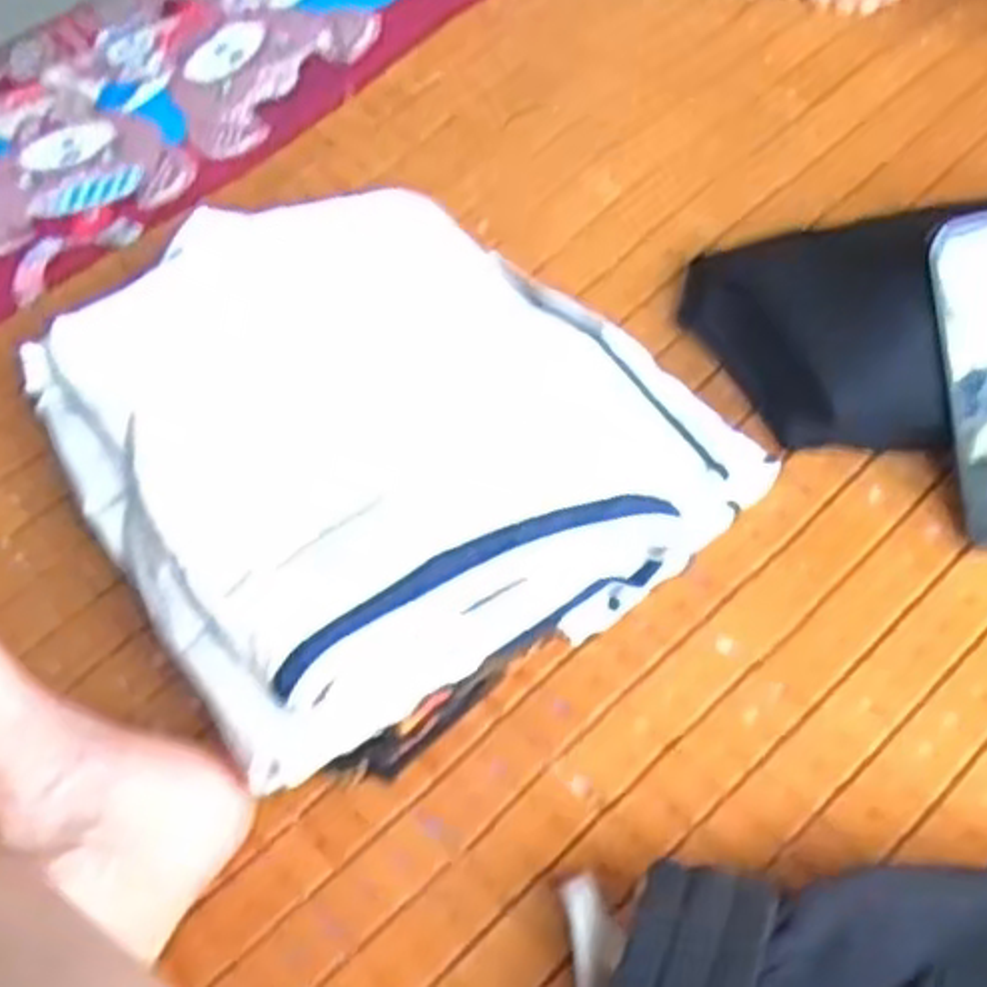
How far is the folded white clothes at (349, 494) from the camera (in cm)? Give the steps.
Edge pixels: (256, 792), (777, 459)
Real span ≈ 31.9 cm
Span in the image = √((777 - 256)² + (792 - 459)²) = 618 px
Focal length ≈ 1280 px
Distance = focal length × real span / span in the image = 1280 × 31.9 / 618 = 66.1 cm
